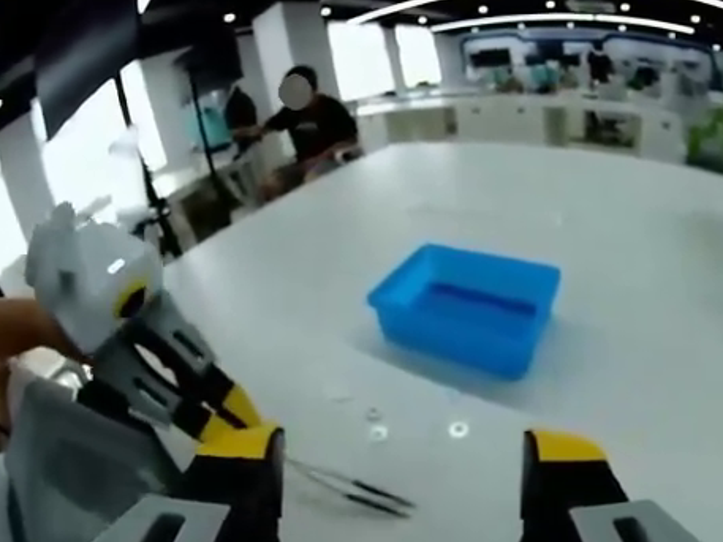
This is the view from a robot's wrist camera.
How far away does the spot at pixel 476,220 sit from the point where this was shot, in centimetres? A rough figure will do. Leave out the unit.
54
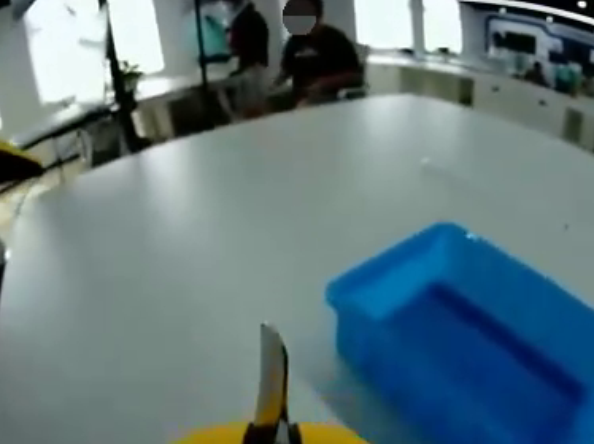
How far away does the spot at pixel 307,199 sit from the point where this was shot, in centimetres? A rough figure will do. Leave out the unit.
39
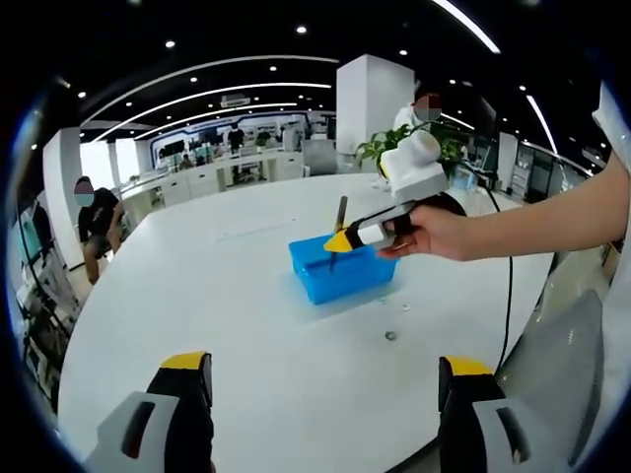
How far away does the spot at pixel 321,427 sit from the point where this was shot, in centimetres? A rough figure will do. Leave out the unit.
16
